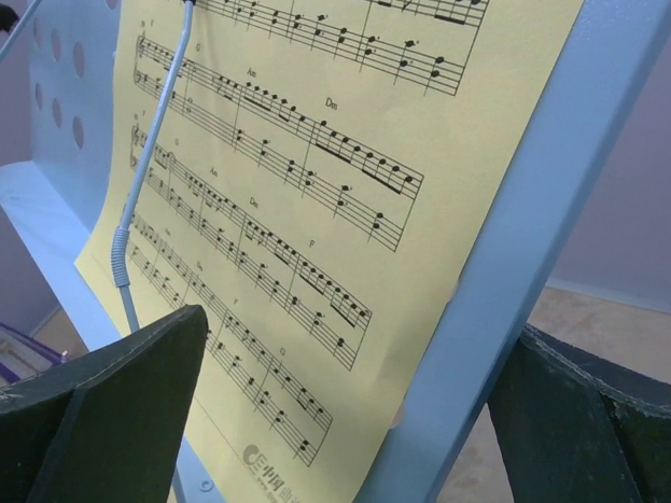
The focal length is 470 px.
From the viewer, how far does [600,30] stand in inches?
3.57

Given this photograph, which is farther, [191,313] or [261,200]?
[261,200]

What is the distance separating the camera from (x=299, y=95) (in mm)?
149

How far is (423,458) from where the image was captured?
0.413 feet

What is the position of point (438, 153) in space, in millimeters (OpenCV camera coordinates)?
(26, -25, 118)

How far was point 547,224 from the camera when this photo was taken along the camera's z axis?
0.101 metres

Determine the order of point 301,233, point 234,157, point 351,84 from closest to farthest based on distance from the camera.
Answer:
point 351,84 < point 301,233 < point 234,157

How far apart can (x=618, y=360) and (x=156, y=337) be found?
2.282 ft

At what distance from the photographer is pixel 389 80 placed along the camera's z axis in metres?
0.125

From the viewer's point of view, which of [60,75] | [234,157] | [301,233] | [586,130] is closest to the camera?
[586,130]

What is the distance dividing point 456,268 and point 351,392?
0.054m

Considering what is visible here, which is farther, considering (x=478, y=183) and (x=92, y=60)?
(x=92, y=60)

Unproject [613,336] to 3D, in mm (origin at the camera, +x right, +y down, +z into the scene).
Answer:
(400, 123, 662)

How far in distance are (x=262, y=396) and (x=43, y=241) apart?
0.690 ft

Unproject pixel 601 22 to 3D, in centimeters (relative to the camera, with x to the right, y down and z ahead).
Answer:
(5.2, -4.5, 9.0)

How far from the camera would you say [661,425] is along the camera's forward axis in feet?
0.198

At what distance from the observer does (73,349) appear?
33.88 inches

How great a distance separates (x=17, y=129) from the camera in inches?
34.41

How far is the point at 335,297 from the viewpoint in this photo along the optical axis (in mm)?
146

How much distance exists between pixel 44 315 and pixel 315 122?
1050 mm

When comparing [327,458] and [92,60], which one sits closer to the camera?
[327,458]

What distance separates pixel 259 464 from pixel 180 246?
10.0 centimetres

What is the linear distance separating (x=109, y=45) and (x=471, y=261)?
0.233 metres
